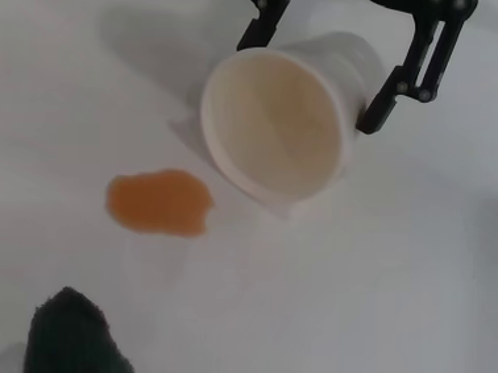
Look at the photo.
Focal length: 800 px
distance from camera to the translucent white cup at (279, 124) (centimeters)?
38.0 centimeters.
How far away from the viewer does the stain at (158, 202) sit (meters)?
0.348 meters.
